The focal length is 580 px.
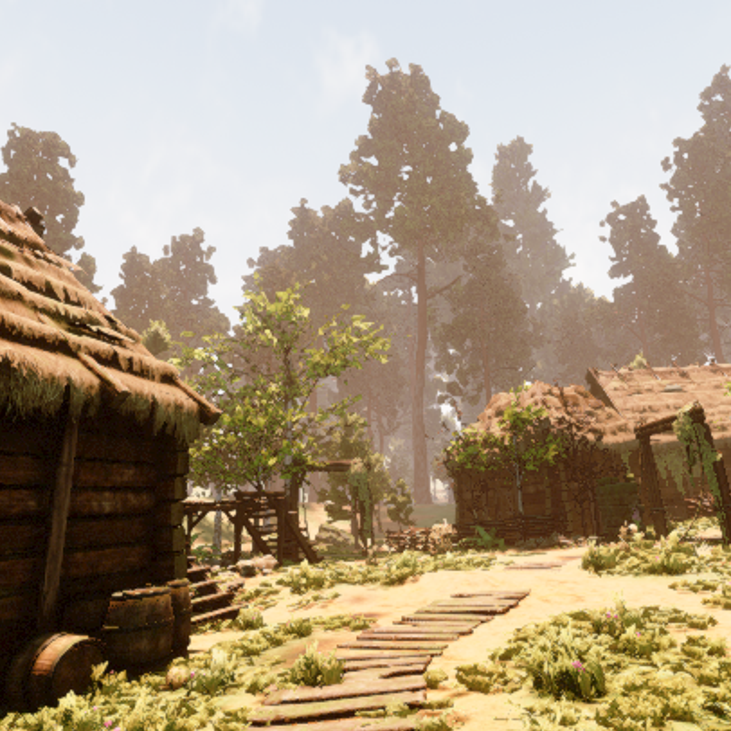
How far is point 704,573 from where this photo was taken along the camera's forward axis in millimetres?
9902

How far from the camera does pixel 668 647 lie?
5.92 meters

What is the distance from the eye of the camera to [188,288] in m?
68.6

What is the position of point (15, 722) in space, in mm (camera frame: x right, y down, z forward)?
(-3188, 3287, 6288)

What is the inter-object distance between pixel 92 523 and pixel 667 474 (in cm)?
2493

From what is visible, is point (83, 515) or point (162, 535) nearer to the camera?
point (83, 515)

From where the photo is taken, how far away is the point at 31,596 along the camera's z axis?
24.5 ft

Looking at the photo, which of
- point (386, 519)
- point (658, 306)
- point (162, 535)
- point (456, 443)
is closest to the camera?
point (162, 535)

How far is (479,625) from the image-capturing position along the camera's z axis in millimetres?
8191

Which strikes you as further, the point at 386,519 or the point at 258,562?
the point at 386,519

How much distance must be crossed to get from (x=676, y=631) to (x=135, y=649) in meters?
6.13

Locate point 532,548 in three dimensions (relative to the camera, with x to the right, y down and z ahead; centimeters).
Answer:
(535, 566, 1816)

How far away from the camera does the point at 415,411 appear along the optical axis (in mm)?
62981

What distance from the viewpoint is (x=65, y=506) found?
7.87 metres

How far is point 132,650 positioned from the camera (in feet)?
23.5

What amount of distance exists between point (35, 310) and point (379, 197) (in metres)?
60.7

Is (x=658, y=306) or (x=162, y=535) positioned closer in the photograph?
(x=162, y=535)

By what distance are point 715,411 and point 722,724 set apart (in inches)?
1088

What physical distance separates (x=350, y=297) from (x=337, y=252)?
233 inches

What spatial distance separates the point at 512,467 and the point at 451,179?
47423mm

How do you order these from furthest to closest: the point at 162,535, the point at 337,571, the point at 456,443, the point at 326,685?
the point at 456,443
the point at 337,571
the point at 162,535
the point at 326,685

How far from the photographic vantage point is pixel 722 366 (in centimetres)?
3057

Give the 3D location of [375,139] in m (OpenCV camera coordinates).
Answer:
(1.47, -26.81, 65.99)
